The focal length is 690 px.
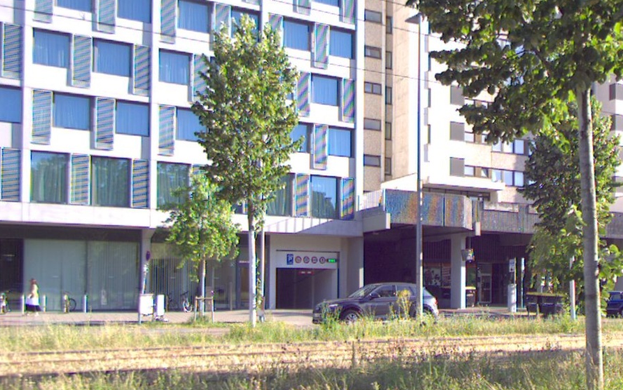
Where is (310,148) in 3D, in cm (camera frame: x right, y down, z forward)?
(1, -253, 4020)

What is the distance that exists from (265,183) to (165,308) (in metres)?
21.7

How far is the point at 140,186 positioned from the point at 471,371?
30.4 meters

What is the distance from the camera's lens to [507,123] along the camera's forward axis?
23.9 ft

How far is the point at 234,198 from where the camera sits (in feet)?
54.3

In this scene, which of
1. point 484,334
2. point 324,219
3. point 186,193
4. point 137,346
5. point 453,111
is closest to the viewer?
point 453,111

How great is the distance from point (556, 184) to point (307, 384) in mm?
15009

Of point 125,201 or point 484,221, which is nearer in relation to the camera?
point 125,201

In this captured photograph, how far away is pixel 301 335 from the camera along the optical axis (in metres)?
15.5

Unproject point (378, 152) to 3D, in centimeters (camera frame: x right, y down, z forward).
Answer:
(546, -318, 5512)

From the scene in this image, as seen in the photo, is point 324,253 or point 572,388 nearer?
point 572,388

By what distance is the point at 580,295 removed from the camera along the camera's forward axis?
649cm

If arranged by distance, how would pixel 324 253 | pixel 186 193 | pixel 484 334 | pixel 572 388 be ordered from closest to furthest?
1. pixel 572 388
2. pixel 484 334
3. pixel 186 193
4. pixel 324 253

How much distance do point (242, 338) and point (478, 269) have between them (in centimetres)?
4122

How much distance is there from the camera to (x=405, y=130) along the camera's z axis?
175 feet

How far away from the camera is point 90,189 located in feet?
118

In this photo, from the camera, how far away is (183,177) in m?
37.6

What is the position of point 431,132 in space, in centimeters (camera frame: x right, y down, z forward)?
(948, -467, 5423)

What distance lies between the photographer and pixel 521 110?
7631mm

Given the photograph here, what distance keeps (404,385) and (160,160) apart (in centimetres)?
3116

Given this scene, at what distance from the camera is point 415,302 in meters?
18.5

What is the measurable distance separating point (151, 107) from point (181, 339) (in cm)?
2444

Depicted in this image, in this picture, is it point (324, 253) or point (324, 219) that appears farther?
point (324, 253)
